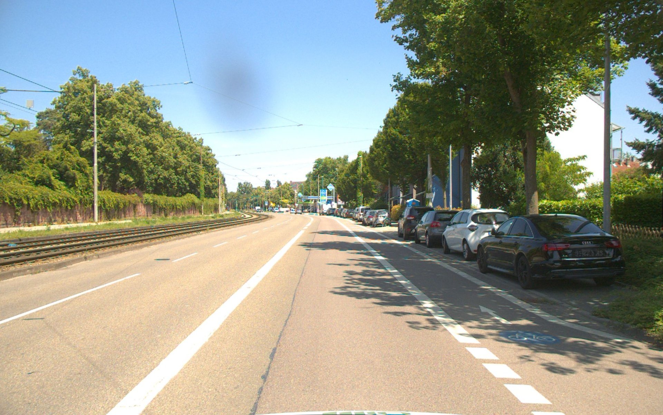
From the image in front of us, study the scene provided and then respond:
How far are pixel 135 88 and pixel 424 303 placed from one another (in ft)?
250

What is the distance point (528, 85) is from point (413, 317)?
41.6ft

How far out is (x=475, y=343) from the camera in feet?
22.0

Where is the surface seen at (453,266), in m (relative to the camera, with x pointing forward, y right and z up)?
(16.05, 3.35, -1.71)

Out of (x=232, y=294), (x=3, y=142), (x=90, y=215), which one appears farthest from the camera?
(x=3, y=142)

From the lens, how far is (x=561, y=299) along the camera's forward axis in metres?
10.4

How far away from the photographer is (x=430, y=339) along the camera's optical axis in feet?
22.4

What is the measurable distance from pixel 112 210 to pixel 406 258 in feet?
144

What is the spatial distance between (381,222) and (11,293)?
40811mm

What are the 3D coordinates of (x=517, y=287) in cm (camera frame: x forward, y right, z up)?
(1209, 391, -172)

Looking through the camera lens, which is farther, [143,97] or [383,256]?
[143,97]

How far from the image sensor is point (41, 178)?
40927 millimetres

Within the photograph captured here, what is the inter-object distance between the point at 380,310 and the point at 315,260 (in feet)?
25.8

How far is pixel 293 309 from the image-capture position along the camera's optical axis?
863cm

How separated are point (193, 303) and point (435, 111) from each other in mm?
22441

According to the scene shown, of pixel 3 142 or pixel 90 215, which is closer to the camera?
pixel 90 215

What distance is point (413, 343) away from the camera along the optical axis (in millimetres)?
6553

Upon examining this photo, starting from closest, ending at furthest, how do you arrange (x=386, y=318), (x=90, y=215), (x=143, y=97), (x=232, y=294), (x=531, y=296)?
1. (x=386, y=318)
2. (x=232, y=294)
3. (x=531, y=296)
4. (x=90, y=215)
5. (x=143, y=97)

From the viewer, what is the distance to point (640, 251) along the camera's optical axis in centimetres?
1234

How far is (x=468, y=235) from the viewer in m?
17.4

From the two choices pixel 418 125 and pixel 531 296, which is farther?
pixel 418 125

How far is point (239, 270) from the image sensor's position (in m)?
13.9

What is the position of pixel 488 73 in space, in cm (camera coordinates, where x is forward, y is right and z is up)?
(1835, 498, 408)
